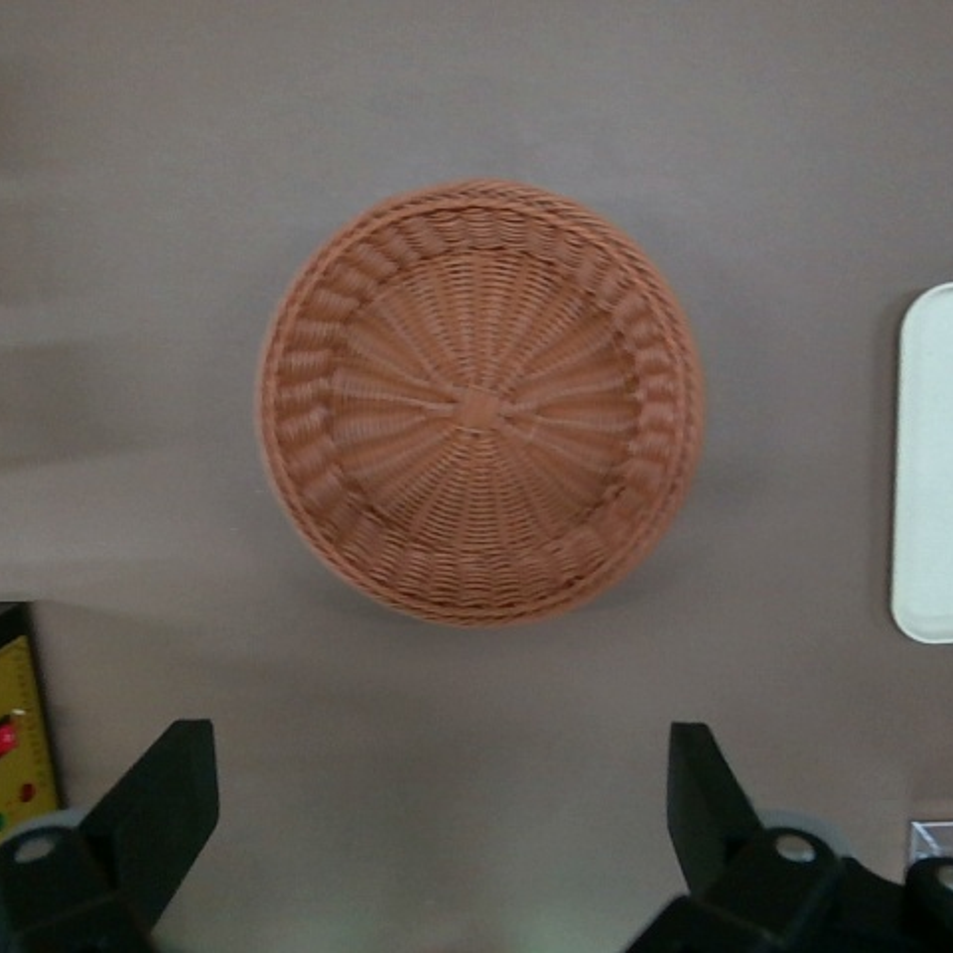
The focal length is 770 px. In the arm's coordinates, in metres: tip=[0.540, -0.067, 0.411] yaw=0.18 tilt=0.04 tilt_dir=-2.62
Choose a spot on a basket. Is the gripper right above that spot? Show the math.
Basket: at (483, 398)
Spot straight below the gripper: (504, 461)
Error right in the image ≈ -0.014 m
Error up in the image ≈ 0.045 m
Image right, in the arm's axes = (cos(yaw), sin(yaw)) = (cos(0.18), sin(0.18)) = (0.984, 0.179)
Image up, in the arm's axes = (-sin(yaw), cos(yaw)) = (-0.179, 0.984)
Move = error right * image right + error up * image up = -0.014 * (0.984, 0.179) + 0.045 * (-0.179, 0.984) = (-0.022, 0.042) m
Goal = tip + move = (0.540, -0.067) + (-0.022, 0.042) = (0.518, -0.025) m
Distance to move = sqrt((-0.022)^2 + 0.042^2) = 0.047 m
Lined up (within 0.02 m)? 0.047 >= 0.02, so no
